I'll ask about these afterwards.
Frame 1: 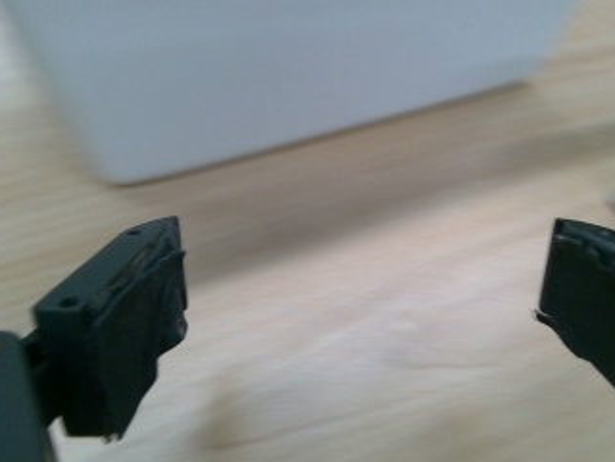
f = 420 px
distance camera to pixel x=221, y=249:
149 mm
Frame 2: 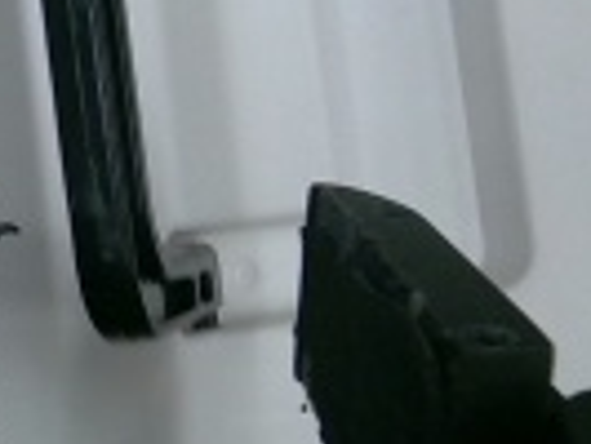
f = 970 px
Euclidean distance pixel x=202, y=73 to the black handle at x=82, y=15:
34 mm
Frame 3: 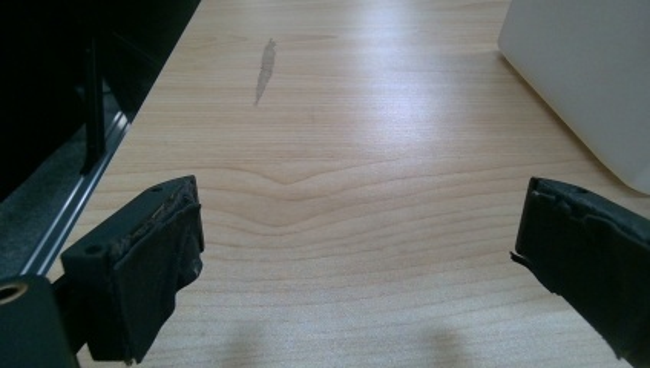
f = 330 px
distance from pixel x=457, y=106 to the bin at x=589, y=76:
64 mm
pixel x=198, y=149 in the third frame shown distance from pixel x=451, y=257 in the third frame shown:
133 mm
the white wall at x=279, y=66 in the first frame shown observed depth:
143 mm
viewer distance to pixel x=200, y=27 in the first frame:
122 mm
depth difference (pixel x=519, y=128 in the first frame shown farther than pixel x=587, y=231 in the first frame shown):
109 mm
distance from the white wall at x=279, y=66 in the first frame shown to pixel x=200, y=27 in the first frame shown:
30 mm
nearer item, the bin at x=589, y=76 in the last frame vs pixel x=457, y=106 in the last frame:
the bin at x=589, y=76 in the last frame
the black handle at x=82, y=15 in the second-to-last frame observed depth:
117 mm
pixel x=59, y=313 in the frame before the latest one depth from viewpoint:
135 mm
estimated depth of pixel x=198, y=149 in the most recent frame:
174 mm
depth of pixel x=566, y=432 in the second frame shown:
75 mm
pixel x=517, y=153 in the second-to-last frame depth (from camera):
167 mm
